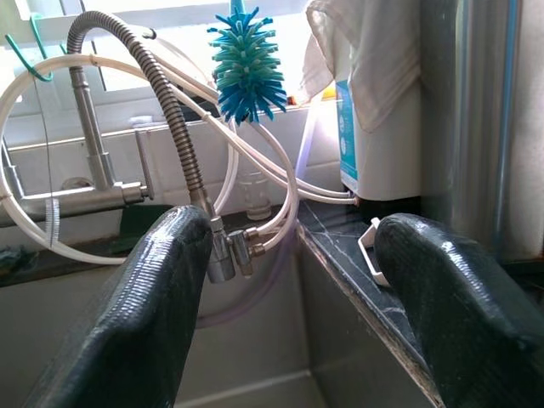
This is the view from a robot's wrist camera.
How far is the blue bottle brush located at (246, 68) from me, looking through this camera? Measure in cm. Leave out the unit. 24.8
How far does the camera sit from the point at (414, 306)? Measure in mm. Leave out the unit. 82
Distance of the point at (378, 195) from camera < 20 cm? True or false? False.
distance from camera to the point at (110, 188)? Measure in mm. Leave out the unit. 369
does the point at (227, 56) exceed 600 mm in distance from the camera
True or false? False.
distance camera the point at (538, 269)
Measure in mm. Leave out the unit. 237
